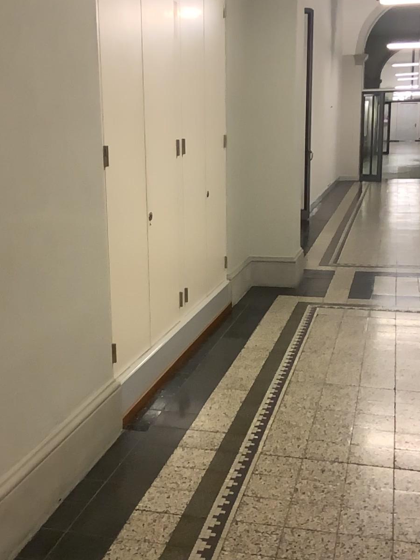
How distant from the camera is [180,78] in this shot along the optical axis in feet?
15.3

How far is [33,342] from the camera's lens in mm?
2866

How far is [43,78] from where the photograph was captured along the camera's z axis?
113 inches

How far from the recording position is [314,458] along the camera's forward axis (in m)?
3.44

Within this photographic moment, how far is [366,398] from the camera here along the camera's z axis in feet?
13.6

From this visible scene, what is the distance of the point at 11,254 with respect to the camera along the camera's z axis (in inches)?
105

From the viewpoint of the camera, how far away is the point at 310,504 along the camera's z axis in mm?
3040

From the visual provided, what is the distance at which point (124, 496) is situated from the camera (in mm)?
3110

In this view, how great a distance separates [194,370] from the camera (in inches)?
184

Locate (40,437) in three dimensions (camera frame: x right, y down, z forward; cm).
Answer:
(-68, 63, 298)

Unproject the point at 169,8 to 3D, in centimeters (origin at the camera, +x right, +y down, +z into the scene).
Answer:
(-24, -161, 440)

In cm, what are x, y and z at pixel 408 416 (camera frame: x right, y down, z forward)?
(103, 70, 388)
